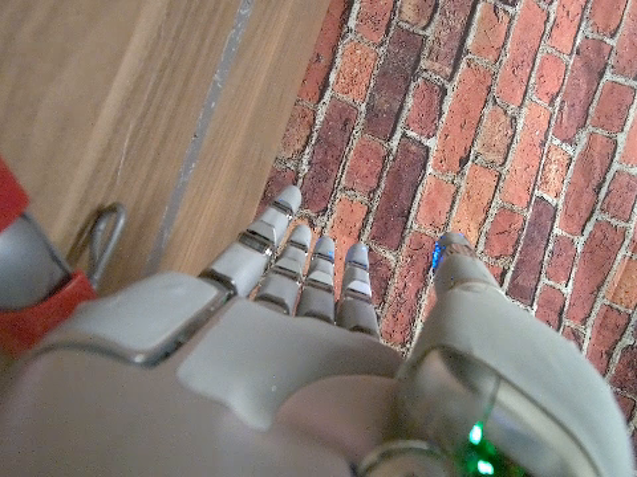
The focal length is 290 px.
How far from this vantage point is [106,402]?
5.1 cm

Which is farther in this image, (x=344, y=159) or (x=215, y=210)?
(x=344, y=159)

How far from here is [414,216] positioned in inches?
20.20

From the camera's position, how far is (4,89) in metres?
0.11

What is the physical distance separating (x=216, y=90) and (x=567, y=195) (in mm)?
616

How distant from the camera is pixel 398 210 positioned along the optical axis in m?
0.51

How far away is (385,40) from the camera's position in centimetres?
52.0

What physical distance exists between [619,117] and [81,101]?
787mm

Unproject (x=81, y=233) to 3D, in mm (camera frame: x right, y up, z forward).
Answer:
(-115, 2, 156)

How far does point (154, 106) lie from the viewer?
17.8cm

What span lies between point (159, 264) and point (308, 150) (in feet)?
1.09

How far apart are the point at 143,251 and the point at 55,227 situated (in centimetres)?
7.4

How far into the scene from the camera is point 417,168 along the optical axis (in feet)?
1.68

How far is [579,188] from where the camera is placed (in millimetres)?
520

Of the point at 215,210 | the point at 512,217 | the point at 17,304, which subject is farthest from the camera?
the point at 512,217

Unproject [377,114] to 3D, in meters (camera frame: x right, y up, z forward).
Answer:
(0.106, 0.200, 0.516)

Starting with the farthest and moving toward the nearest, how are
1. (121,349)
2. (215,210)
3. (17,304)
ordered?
(215,210), (17,304), (121,349)

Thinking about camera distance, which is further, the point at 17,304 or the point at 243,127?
the point at 243,127

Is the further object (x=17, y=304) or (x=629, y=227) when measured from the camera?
(x=629, y=227)

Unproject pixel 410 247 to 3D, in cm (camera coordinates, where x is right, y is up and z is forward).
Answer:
(16.7, -1.5, 51.3)

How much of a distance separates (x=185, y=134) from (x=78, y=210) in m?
0.09

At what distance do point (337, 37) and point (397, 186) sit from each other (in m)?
0.26

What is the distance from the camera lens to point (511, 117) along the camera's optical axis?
0.51 m
